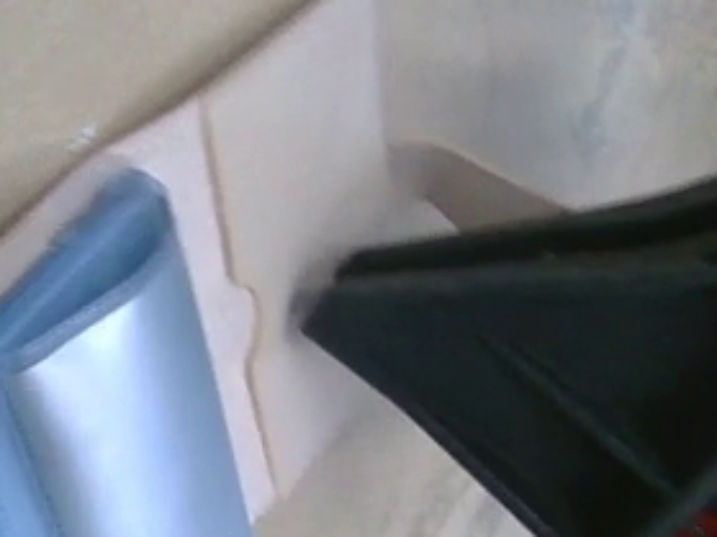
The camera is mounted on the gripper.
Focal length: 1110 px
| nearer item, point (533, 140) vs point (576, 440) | Point (576, 440) |
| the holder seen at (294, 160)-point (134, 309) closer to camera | Point (134, 309) |
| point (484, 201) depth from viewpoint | 30.3 centimetres |
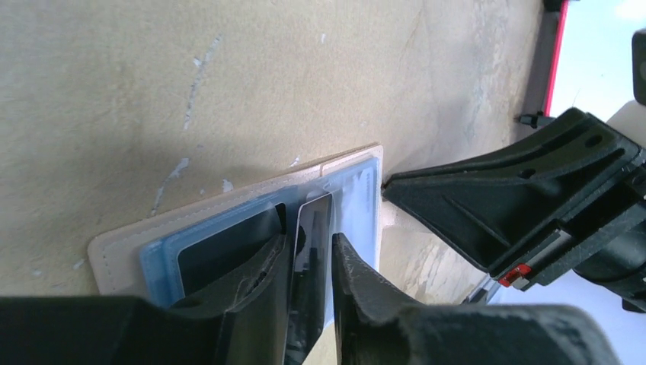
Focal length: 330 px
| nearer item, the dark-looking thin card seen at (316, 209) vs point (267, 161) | Point (267, 161) |
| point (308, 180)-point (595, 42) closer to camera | Point (308, 180) |
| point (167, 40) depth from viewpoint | 10.2 centimetres |
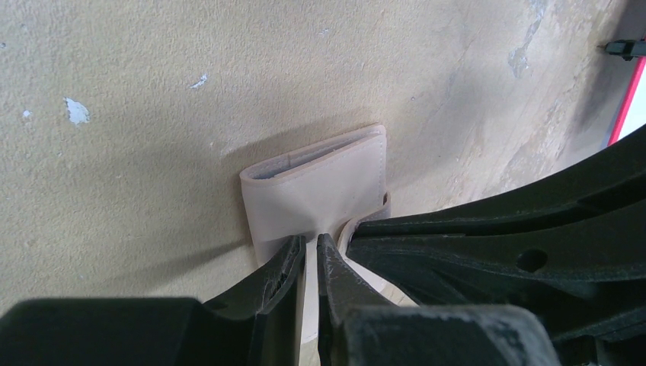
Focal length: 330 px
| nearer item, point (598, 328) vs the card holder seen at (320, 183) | Point (598, 328) |
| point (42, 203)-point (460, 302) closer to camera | Point (42, 203) |
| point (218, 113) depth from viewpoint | 12.0 centimetres |
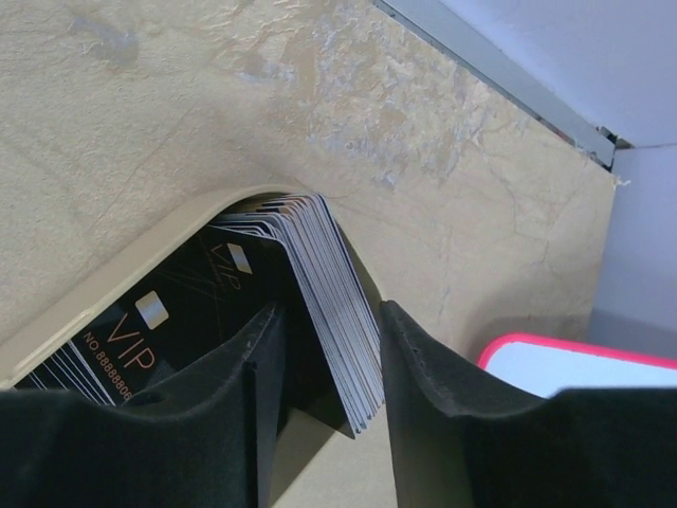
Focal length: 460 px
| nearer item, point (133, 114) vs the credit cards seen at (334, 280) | The credit cards seen at (334, 280) |
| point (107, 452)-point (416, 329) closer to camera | Point (107, 452) |
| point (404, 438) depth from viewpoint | 8.7 centimetres |
